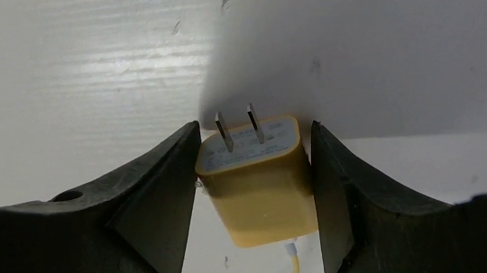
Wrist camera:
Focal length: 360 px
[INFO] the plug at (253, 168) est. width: 3.7 centimeters
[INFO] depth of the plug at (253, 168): 12.0 centimeters
